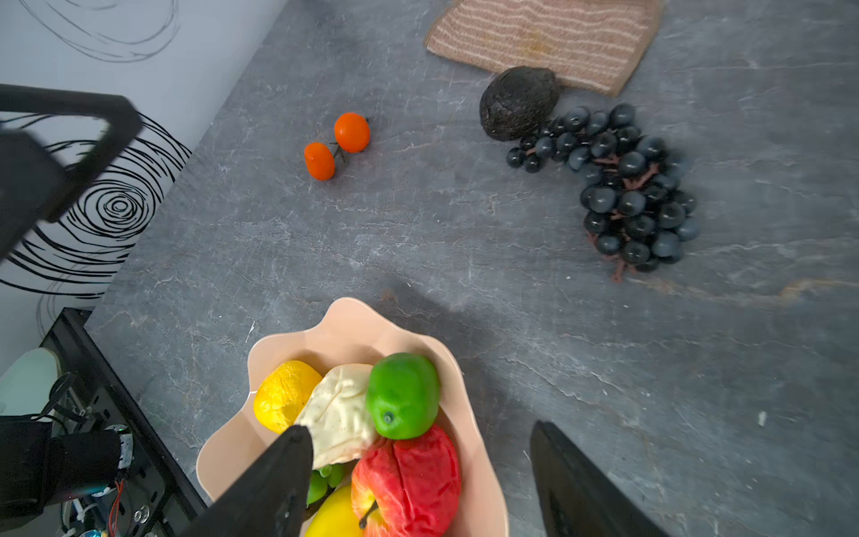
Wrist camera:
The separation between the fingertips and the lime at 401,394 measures 9 centimetres.
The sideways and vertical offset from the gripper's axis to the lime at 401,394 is 1 centimetre left and 6 centimetres down.
